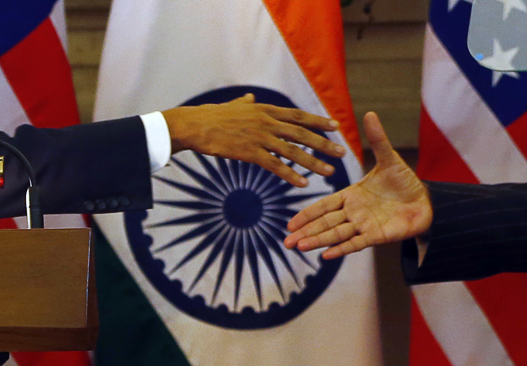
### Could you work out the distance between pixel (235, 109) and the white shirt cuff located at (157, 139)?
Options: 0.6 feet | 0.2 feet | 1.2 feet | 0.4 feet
0.4 feet

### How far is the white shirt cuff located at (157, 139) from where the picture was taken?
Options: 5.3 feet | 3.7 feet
3.7 feet

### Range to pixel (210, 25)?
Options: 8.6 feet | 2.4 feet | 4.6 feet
4.6 feet

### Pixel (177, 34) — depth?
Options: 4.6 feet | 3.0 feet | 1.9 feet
4.6 feet

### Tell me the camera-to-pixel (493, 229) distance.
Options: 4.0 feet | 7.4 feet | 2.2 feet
4.0 feet

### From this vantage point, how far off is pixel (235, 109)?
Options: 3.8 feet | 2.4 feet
3.8 feet

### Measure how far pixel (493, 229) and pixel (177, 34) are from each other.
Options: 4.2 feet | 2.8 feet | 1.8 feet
1.8 feet

